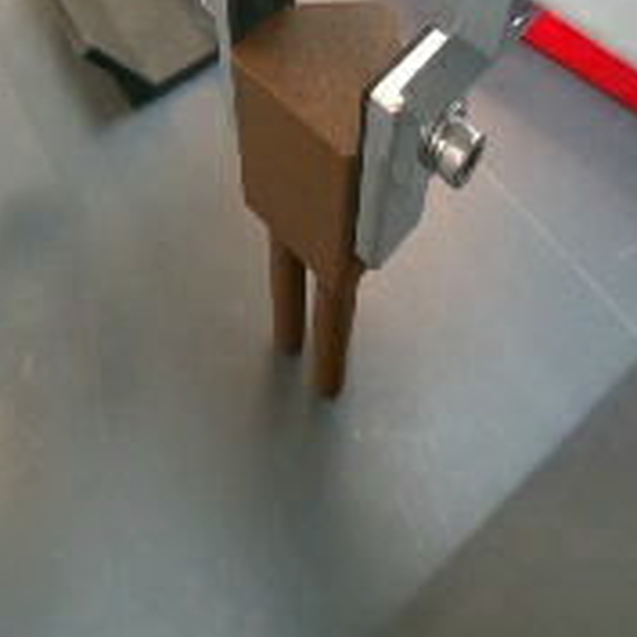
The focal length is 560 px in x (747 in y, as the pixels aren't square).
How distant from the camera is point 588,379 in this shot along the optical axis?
0.690 ft

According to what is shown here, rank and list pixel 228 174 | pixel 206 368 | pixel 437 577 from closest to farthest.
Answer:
1. pixel 437 577
2. pixel 206 368
3. pixel 228 174

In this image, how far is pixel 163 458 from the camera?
0.644 ft

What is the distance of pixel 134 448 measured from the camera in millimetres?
198

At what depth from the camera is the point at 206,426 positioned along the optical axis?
0.201 metres

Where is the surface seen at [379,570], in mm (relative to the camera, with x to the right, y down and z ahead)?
(19, 60, 183)

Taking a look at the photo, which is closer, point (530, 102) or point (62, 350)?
point (62, 350)

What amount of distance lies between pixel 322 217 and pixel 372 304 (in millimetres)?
87

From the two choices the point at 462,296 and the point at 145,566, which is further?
the point at 462,296

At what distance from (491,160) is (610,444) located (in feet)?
0.370

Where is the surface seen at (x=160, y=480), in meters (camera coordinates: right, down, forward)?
(-0.054, 0.042, 0.193)

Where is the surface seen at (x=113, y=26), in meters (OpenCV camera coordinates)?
(-0.106, -0.113, 0.279)

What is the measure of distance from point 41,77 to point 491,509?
0.851 feet

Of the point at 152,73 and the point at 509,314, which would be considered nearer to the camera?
the point at 509,314

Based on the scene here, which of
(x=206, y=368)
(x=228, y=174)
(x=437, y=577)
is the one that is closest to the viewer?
(x=437, y=577)

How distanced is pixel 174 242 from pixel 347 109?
0.420ft

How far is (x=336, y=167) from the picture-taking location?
4.89 inches

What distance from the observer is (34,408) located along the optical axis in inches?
8.01

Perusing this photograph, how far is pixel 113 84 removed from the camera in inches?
10.83

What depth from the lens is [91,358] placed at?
21.2 cm

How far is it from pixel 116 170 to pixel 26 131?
53mm

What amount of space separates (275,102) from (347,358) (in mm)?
86

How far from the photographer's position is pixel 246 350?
214 mm
